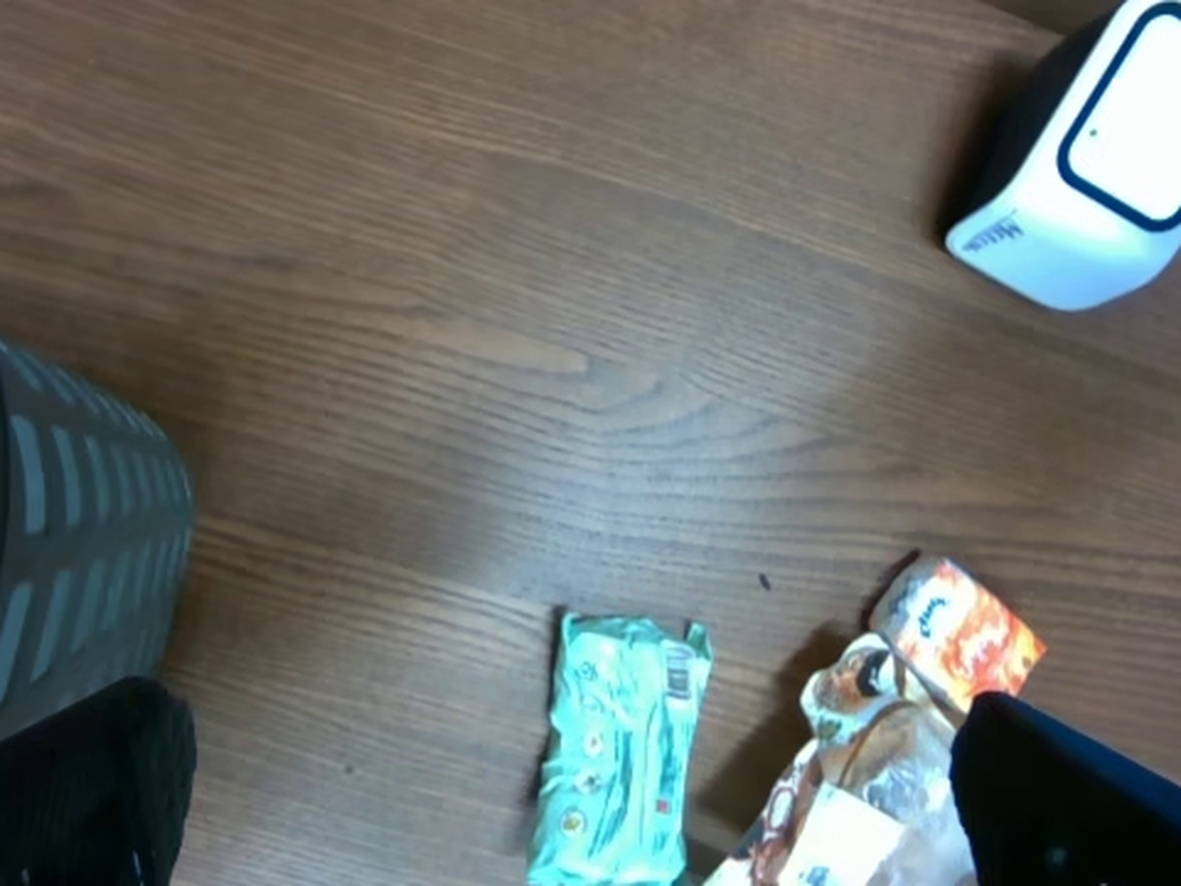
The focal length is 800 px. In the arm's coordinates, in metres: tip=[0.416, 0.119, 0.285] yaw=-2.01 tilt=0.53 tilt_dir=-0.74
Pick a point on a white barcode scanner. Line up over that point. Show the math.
White barcode scanner: pixel (1147, 97)
Where the gripper would land: (458, 545)
Error right in the picture ≈ 0.302 m
Error up in the picture ≈ 0.206 m
Picture right, in the arm's axes = (cos(yaw), sin(yaw)) = (cos(-2.01), sin(-2.01)) = (-0.425, -0.905)
Picture up, in the arm's axes = (-sin(yaw), cos(yaw)) = (0.905, -0.425)
Move = error right · picture right + error up · picture up = 0.302 · (-0.425, -0.905) + 0.206 · (0.905, -0.425) = (0.058, -0.361) m
Goal = tip + move = (0.416, 0.119) + (0.058, -0.361) = (0.474, -0.242) m
Distance to move = √(0.058² + (-0.361)²) = 0.366 m
Lined up already (within 0.02 m)? 0.366 ≥ 0.02, so no
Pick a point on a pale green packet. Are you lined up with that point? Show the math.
Pale green packet: pixel (628, 668)
Where the gripper would land: (458, 545)
Error right in the picture ≈ 0.077 m
Error up in the picture ≈ -0.056 m
Picture right, in the arm's axes = (cos(yaw), sin(yaw)) = (cos(-2.01), sin(-2.01)) = (-0.425, -0.905)
Picture up, in the arm's axes = (-sin(yaw), cos(yaw)) = (0.905, -0.425)
Move = error right · picture right + error up · picture up = 0.077 · (-0.425, -0.905) + (-0.056) · (0.905, -0.425) = (-0.083, -0.046) m
Goal = tip + move = (0.416, 0.119) + (-0.083, -0.046) = (0.333, 0.073) m
Distance to move = √((-0.083)² + (-0.046)²) = 0.095 m
Lined up (within 0.02 m)? 0.095 ≥ 0.02, so no
